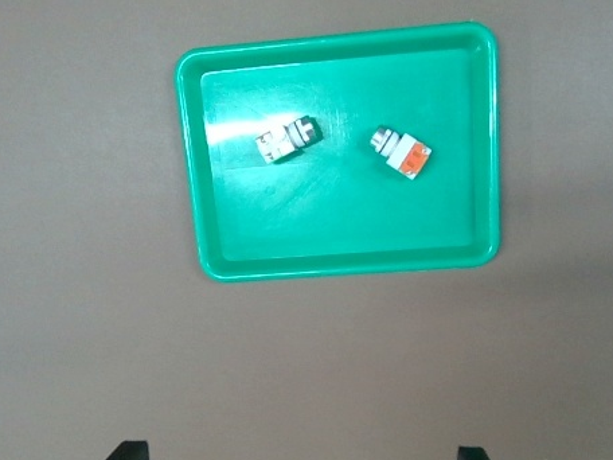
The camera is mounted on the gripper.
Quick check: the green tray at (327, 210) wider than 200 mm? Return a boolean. True
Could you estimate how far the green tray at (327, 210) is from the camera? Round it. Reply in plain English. In camera coordinates, the green tray at (327, 210) has a depth of 60 cm.
